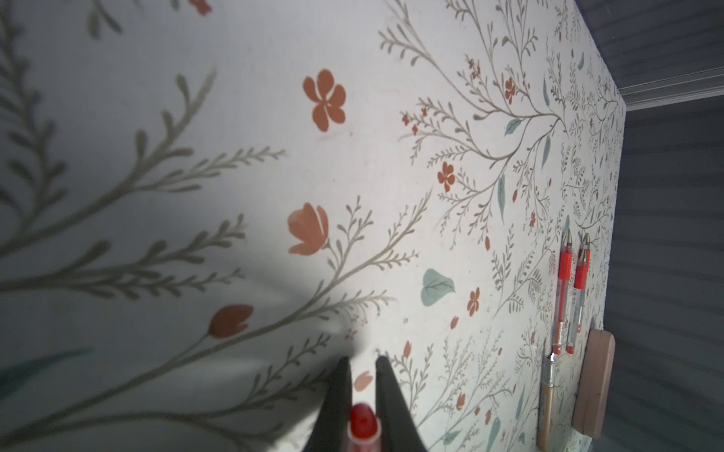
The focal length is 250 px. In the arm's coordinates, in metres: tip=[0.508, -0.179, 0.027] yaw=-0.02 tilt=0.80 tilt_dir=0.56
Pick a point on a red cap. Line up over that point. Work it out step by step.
Red cap: pixel (364, 423)
Spot straight below the gripper: (353, 362)
Gap right in the image ≈ -0.012 m (measured parallel to the ground, though from here the point appears right of the landing spot)
Gap up in the image ≈ -0.004 m
Image right, in the arm's axes = (cos(yaw), sin(yaw)) = (cos(-0.02), sin(-0.02)) = (1.000, -0.020)
Image up, in the arm's axes = (-sin(yaw), cos(yaw)) = (0.020, 1.000)
Move = gap right · image right + gap up · image up = -0.012 · (1.000, -0.020) + (-0.004) · (0.020, 1.000) = (-0.012, -0.004) m
New position = tip + move = (0.508, -0.179) + (-0.012, -0.004) = (0.496, -0.183) m
Length of the move = √((-0.012)² + (-0.004)²) = 0.013 m
Lined up to begin with (within 0.02 m)? 0.013 < 0.02, so yes
